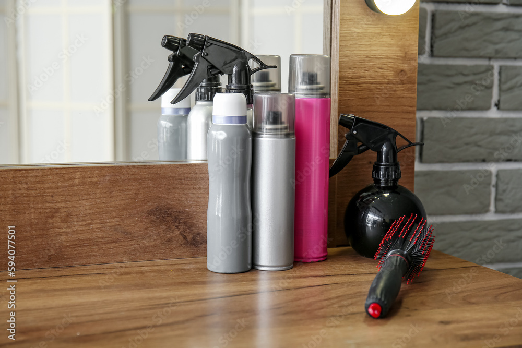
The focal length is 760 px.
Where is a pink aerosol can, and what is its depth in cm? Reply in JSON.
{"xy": [311, 154], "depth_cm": 90.0}
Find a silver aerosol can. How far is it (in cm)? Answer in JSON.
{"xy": [228, 187], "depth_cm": 84.7}
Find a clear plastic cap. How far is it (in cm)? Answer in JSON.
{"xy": [274, 115], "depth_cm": 85.2}
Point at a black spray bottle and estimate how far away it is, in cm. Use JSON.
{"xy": [382, 189], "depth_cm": 91.8}
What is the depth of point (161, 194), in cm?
91.1
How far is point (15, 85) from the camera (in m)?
0.893
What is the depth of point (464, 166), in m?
1.164
